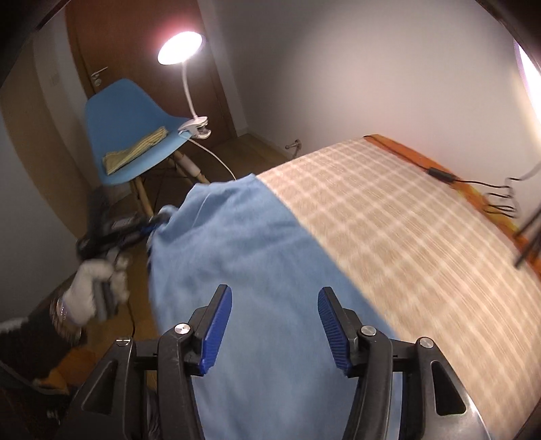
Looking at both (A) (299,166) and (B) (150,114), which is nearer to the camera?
(A) (299,166)

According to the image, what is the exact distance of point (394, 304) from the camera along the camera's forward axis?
188 millimetres

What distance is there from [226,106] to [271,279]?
1.529m

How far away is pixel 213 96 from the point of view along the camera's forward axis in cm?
124.6

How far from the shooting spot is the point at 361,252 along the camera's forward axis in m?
0.241

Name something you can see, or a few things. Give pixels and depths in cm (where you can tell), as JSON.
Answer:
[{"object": "clip lamp", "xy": [181, 47]}, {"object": "yellow cloth", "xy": [135, 152], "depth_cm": 61.5}, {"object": "blue chair", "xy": [125, 112], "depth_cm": 62.1}, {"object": "pants", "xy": [254, 244], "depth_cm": 28.2}, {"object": "black cable", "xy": [440, 174]}]

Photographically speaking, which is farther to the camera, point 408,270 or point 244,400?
point 408,270

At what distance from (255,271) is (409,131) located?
44.4 cm

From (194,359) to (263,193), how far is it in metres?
0.315

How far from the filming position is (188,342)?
0.070 metres

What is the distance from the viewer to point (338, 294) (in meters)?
0.213

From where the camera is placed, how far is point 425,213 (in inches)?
9.87

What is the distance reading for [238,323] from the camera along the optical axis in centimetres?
21.5

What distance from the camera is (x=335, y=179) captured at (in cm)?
34.4

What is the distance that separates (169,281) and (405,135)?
54.9 centimetres

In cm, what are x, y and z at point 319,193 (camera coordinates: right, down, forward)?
(8.1, -6.5, 32.9)

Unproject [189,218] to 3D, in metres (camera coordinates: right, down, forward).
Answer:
(-0.131, -0.024, 0.324)
